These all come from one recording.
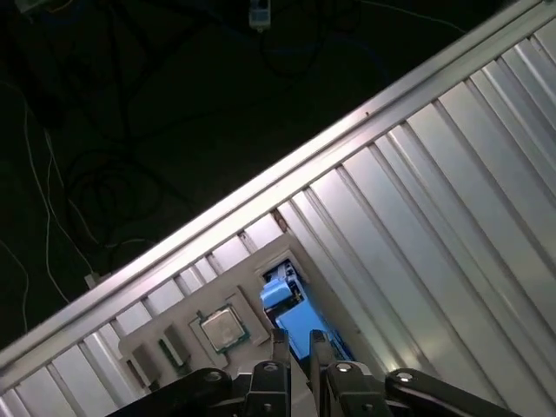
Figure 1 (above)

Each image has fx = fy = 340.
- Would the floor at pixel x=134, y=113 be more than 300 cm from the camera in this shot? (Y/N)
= N
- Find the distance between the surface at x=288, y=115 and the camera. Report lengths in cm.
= 118.9
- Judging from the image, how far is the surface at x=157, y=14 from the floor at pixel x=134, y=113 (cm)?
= 35.6
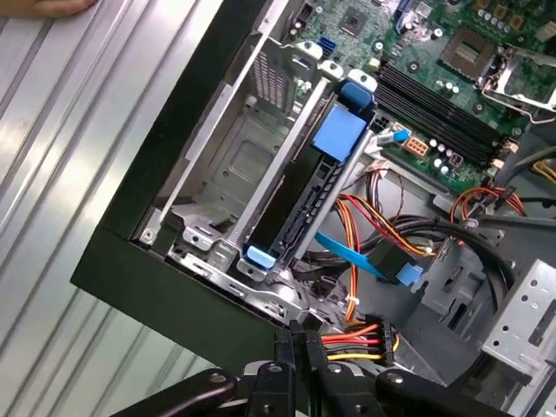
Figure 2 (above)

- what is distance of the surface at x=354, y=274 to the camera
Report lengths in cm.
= 26.5
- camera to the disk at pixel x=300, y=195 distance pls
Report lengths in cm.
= 19.9
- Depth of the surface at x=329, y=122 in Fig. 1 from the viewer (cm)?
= 119.0
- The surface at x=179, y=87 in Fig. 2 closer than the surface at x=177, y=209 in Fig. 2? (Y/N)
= Y
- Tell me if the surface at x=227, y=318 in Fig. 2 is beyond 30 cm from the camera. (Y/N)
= N
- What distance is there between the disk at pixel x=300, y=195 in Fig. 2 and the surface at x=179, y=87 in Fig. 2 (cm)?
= 8.7
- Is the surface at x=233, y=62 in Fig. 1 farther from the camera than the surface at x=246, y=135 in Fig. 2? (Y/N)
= Y
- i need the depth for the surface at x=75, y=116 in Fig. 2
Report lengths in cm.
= 34.8
